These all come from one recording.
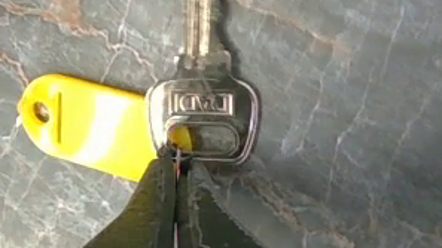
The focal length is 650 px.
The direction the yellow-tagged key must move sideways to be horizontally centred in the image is right.
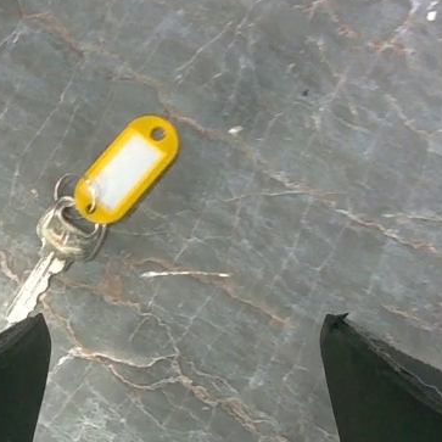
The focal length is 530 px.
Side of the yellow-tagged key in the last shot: left.
